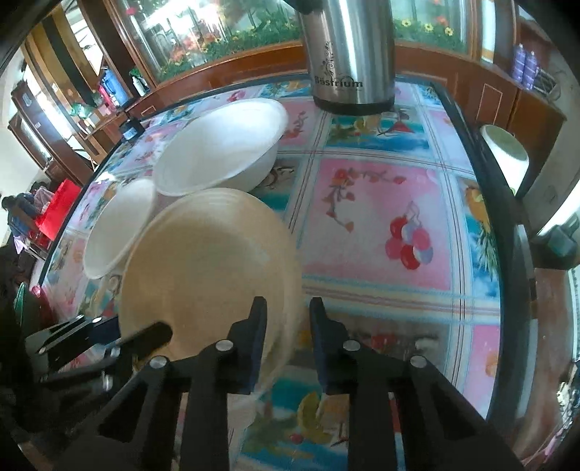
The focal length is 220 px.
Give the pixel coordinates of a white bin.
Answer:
(503, 152)

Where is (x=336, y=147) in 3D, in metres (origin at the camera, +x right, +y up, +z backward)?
(0.054, 0.109, -0.227)

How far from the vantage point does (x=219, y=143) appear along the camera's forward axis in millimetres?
247

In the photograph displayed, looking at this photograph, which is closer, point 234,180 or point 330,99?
point 234,180

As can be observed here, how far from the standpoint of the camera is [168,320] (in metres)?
0.152

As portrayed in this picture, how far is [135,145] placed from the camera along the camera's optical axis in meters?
0.412

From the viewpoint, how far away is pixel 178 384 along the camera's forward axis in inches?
2.42

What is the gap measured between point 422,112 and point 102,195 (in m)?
0.595

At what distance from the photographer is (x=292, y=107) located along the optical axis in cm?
29.5

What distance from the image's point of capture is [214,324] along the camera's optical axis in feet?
0.497

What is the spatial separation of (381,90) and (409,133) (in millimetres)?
69

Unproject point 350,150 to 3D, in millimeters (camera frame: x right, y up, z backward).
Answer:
(68, 103, -220)

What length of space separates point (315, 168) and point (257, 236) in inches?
4.57

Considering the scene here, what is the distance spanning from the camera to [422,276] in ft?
0.464

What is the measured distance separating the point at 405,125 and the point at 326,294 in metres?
0.234

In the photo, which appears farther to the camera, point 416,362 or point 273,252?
point 273,252

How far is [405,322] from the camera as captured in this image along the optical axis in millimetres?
130

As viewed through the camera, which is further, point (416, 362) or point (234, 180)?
point (234, 180)
